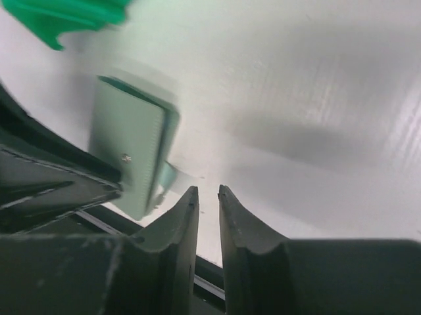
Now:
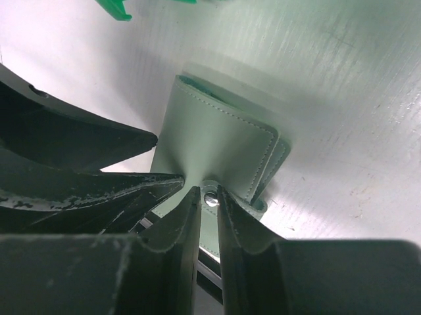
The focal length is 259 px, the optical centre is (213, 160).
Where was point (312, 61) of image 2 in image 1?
[187, 52]
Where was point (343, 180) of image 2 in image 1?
[227, 126]
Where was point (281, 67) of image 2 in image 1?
[172, 62]
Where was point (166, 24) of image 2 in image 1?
[104, 58]
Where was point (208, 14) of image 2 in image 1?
[127, 44]
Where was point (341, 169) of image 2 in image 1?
[224, 119]
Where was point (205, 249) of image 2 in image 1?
hidden
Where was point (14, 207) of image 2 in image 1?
out of view
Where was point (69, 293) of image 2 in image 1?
on the gripper
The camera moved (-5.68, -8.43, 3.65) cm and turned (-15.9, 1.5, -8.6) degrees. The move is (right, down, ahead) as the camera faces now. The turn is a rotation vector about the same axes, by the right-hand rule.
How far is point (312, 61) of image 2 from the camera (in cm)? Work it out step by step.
In image 1: (187, 52)
Lens distortion: small
Without the rotation = (187, 52) rotated by (15.9, -1.5, 8.6) degrees = (200, -50)
Disparity in x = 200 - 312 = -112 px
Pixels from centre = 200 - 213 = -13 px
Depth = (focal length · move right - pixels from centre · move ahead) / disparity = (259 · (-5.68) - (-13) · 3.65) / (-112) = (-1471.12 - (-47.45)) / (-112) = -1423.67 / (-112) = 12.7 cm
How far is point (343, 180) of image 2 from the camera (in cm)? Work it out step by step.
In image 1: (227, 126)
Lens distortion: small
Without the rotation = (227, 126) rotated by (15.9, -1.5, 8.6) degrees = (232, 51)
Disparity in y = 51 - 180 = -129 px
Pixels from centre = 51 - 160 = -109 px
Depth = (focal length · move down - pixels from centre · move ahead) / disparity = (259 · (-8.43) - (-109) · 3.65) / (-129) = (-2183.37 - (-397.85)) / (-129) = -1785.52 / (-129) = 13.8 cm
